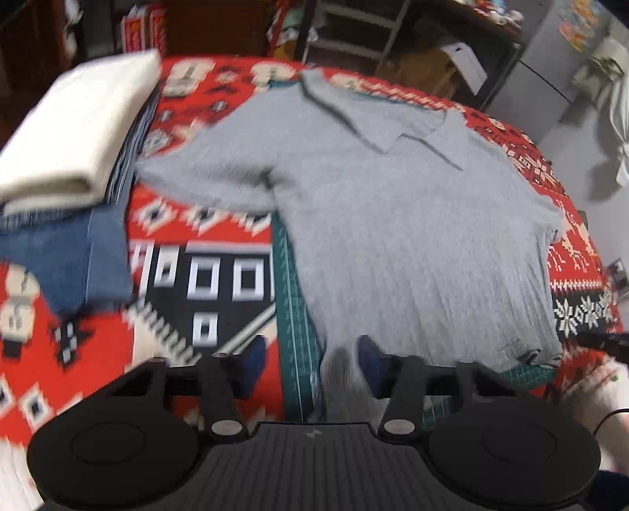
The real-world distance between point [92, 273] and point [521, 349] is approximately 376 millimeters.
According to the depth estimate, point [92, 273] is 154 millimeters from the camera.
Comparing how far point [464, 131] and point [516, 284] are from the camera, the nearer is point [516, 284].
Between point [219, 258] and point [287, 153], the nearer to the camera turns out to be point [219, 258].
